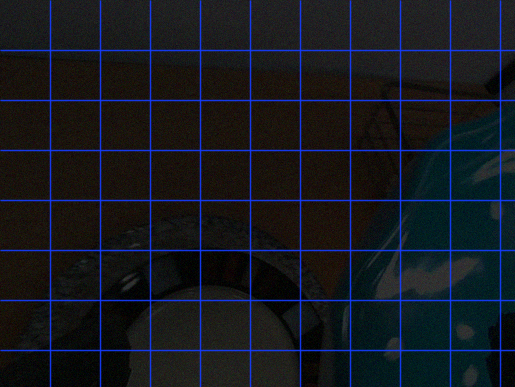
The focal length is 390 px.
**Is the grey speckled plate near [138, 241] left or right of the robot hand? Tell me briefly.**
Left, that's it.

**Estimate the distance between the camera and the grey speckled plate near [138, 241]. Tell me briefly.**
34.3 centimetres from the camera.

